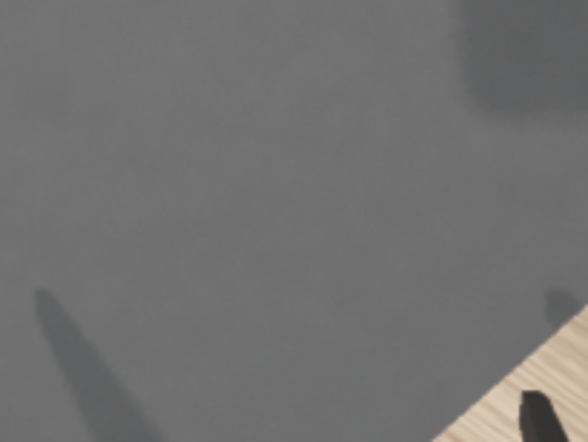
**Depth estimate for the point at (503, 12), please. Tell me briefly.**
It's 15.5 centimeters away.

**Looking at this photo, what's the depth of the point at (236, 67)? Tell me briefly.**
It's 15.7 centimeters away.

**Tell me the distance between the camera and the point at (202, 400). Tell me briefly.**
Estimated at 18.4 centimeters.

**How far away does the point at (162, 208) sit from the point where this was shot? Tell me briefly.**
Estimated at 16.7 centimeters.

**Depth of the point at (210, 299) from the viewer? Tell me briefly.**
Roughly 17.5 centimeters.

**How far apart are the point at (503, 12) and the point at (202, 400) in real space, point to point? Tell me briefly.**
Best guess: 7.0 centimeters.

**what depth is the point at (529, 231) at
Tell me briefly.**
Depth: 17.1 centimeters.

